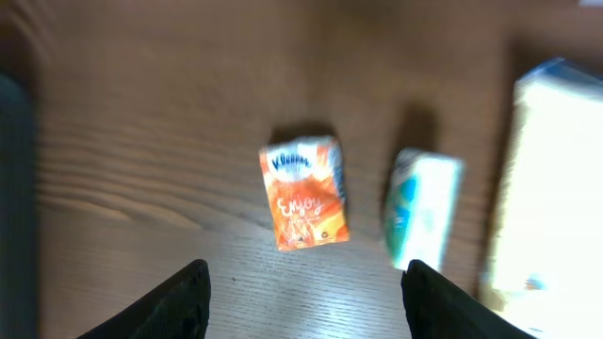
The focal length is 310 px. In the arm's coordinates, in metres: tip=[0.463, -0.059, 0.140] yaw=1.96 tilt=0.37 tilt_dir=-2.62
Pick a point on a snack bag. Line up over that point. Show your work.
Snack bag: at (300, 163)
Going straight down, the gripper lands at: (310, 205)
Gap right in the picture ≈ -0.007 m
Gap up in the picture ≈ 0.028 m
Picture right, in the arm's axes = (cos(yaw), sin(yaw)) = (cos(1.96), sin(1.96)) = (-0.379, 0.925)
Picture up, in the arm's axes = (-sin(yaw), cos(yaw)) = (-0.925, -0.379)
Move = gap right × picture right + gap up × picture up = -0.007 × (-0.379, 0.925) + 0.028 × (-0.925, -0.379) = (-0.023, -0.017) m
New position = tip + move = (0.463, -0.059) + (-0.023, -0.017) = (0.440, -0.076) m
Distance to move = √((-0.023)² + (-0.017)²) = 0.029 m
Lined up before the move (within 0.02 m)? 0.029 ≥ 0.02, so no
